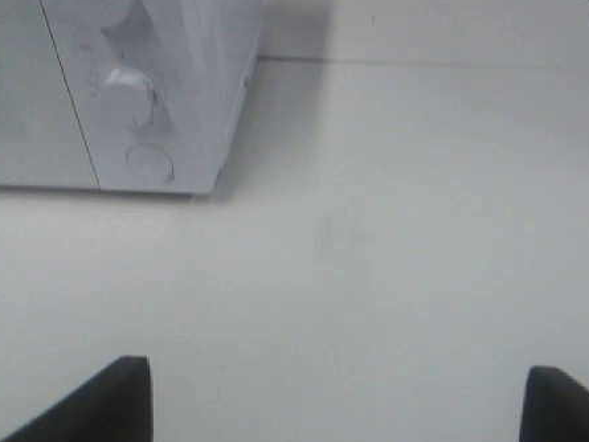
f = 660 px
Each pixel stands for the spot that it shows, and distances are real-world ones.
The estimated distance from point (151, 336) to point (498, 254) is 26.1 centimetres.
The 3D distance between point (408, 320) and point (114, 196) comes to 27.2 centimetres.
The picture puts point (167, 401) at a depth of 42.2 centimetres.
